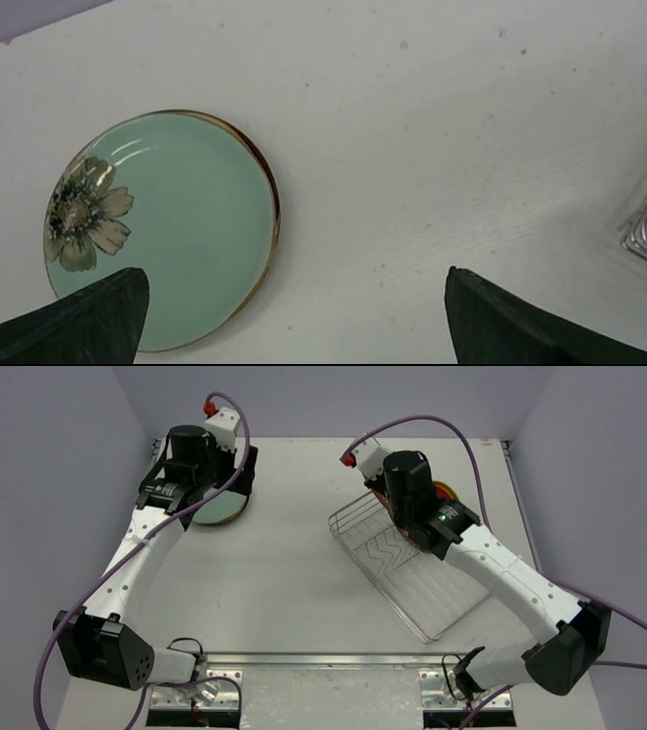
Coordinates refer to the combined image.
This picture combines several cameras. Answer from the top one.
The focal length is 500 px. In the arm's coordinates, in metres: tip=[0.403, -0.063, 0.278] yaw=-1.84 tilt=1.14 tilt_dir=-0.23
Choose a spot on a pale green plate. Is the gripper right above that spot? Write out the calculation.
Pale green plate: pixel (164, 232)
Spot straight below the gripper: (341, 327)
Error right in the image ≈ -0.149 m
Error up in the image ≈ 0.080 m
Image right, in the arm's axes = (cos(yaw), sin(yaw)) = (cos(-1.84), sin(-1.84)) = (-0.266, -0.964)
Image up, in the arm's axes = (-sin(yaw), cos(yaw)) = (0.964, -0.266)
Move = error right × image right + error up × image up = -0.149 × (-0.266, -0.964) + 0.080 × (0.964, -0.266) = (0.117, 0.122) m
Goal = tip + move = (0.403, -0.063) + (0.117, 0.122) = (0.520, 0.059) m
Distance to move = √(0.117² + 0.122²) = 0.169 m
Lined up (within 0.02 m)? 0.169 ≥ 0.02, so no
